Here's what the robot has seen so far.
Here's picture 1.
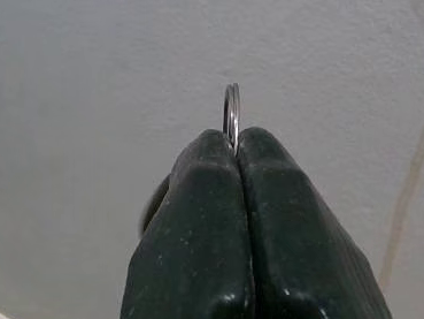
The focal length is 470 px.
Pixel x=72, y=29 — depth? 439 millimeters
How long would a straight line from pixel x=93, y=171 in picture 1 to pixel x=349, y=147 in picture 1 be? 292 millimeters
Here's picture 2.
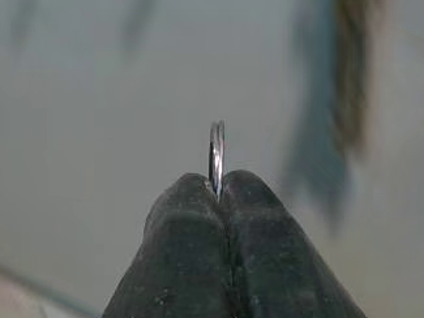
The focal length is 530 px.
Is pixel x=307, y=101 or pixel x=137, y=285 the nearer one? pixel x=137, y=285
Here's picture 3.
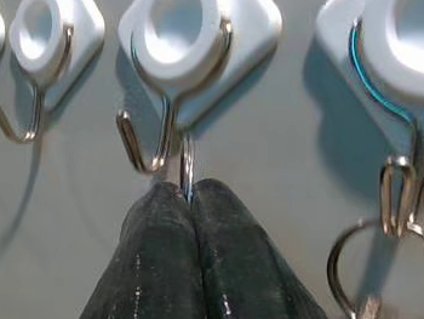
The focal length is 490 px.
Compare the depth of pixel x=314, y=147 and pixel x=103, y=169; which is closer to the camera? pixel x=314, y=147
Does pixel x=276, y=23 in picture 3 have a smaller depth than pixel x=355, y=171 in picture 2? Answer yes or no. yes
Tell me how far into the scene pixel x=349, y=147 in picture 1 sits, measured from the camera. 384 millimeters
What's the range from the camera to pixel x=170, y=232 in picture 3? 73 millimeters
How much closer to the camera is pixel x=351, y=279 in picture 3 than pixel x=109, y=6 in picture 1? 303 millimeters
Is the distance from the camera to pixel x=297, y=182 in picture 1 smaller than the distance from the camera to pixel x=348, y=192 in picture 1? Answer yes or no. yes
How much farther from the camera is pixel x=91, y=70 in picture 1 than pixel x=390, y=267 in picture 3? 356 millimeters
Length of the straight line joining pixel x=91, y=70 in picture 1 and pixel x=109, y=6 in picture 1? 75 millimeters
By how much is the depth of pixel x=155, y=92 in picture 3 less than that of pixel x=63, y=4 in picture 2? 64 millimeters
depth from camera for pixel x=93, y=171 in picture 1 533 millimeters
